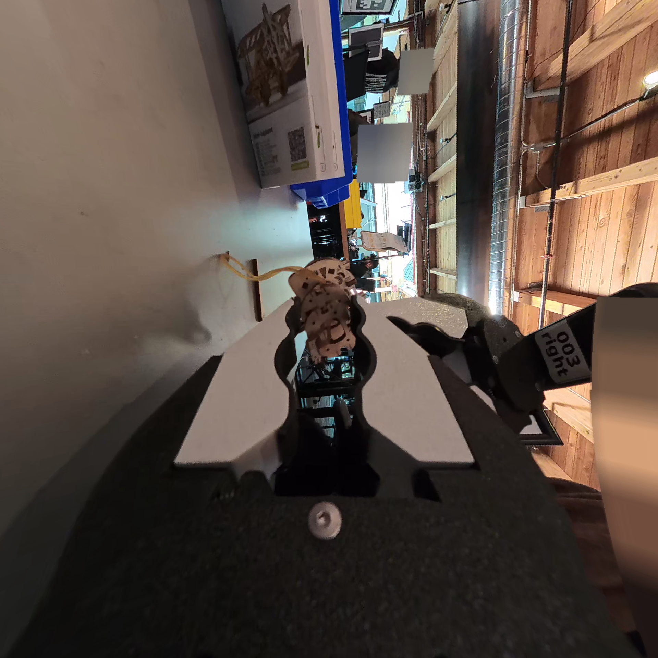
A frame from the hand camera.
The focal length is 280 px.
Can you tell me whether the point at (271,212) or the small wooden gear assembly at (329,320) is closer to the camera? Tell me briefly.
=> The closer one is the small wooden gear assembly at (329,320).
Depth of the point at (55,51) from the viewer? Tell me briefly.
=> Looks like 80mm.
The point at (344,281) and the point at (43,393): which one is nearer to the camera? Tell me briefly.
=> That would be the point at (43,393).
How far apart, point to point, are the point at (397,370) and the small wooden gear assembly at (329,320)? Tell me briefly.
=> Looks like 61mm.
